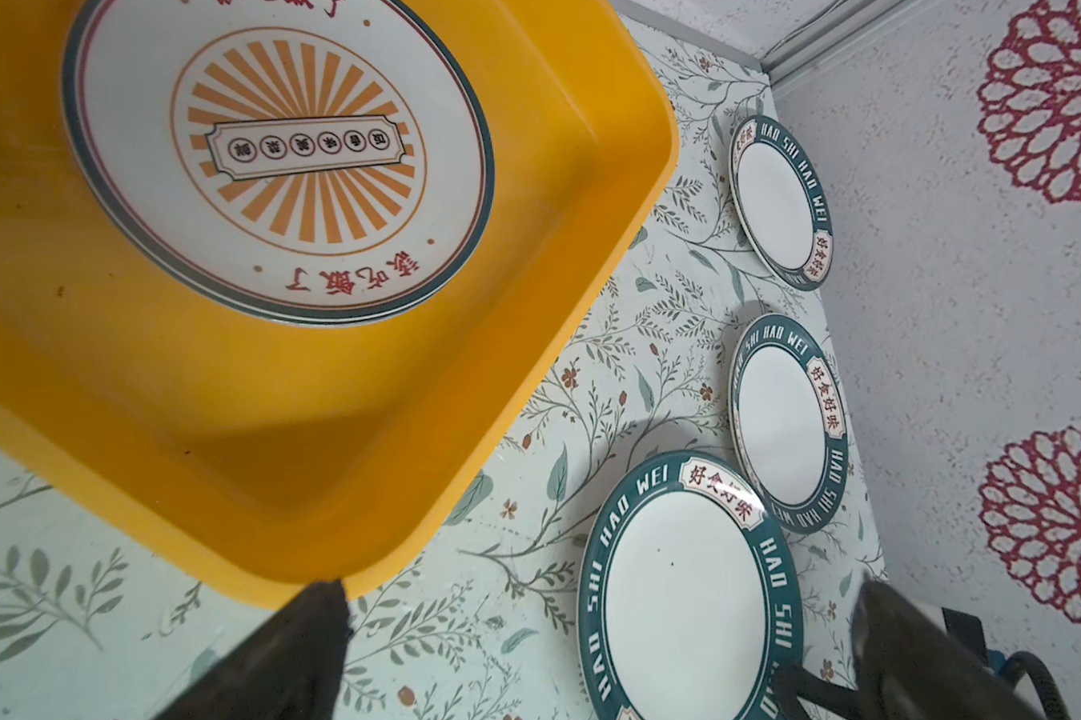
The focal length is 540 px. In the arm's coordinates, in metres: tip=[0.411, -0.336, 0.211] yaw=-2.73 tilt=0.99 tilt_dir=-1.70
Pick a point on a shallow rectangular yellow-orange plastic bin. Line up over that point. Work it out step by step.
Shallow rectangular yellow-orange plastic bin: at (277, 450)
Spot straight below the gripper: (349, 557)
Offset right in the picture ≈ -0.021 m
Offset up in the picture ≈ 0.040 m
Picture right, in the arm's axes = (cos(yaw), sin(yaw)) = (cos(-2.73), sin(-2.73)) = (-0.916, -0.400)
Picture up, in the arm's axes = (-sin(yaw), cos(yaw)) = (0.400, -0.916)
Move = offset right × picture right + offset up × picture up = -0.021 × (-0.916, -0.400) + 0.040 × (0.400, -0.916) = (0.035, -0.028) m
Target = tip + move = (0.411, -0.336) + (0.035, -0.028) = (0.446, -0.364) m
Length of the move = √(0.035² + (-0.028)²) = 0.045 m
Already lined up (within 0.02 m)? 0.045 ≥ 0.02, so no
